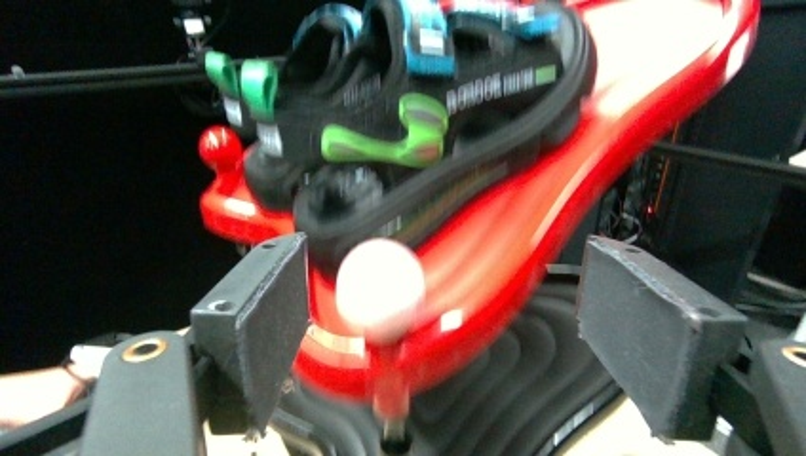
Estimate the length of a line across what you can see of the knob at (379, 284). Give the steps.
Real size ≈ 3.4 cm
Edge pixels: (351, 328), (404, 247)
Size in the image = √((404 - 351)² + (328 - 247)²) = 97 px
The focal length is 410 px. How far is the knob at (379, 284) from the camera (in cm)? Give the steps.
Distance from the camera = focal length × real size / size in the image = 410 × 3.4 / 97 = 14.4 cm
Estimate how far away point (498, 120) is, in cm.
19.2
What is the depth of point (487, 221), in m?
0.187
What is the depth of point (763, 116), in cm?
146.8
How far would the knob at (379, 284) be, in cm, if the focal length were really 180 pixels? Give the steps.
Distance from the camera = focal length × real size / size in the image = 180 × 3.4 / 97 = 6.3 cm
